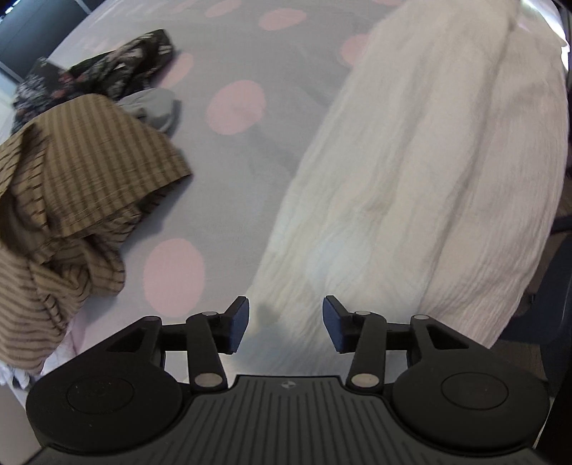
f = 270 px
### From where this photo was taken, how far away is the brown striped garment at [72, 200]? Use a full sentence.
From the lens, the brown striped garment at [72, 200] is about 0.175m away.

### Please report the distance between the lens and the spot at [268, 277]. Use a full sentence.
As far as I can tell, the spot at [268, 277] is 0.218m from the camera.

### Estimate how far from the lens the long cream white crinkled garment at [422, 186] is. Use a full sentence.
From the viewpoint of this photo, the long cream white crinkled garment at [422, 186] is 0.202m away.

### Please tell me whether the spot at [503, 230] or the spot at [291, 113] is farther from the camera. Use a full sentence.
Between the spot at [291, 113] and the spot at [503, 230], the one that lies farther from the camera is the spot at [291, 113].

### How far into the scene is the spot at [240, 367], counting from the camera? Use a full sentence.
The camera is separated from the spot at [240, 367] by 0.207m.

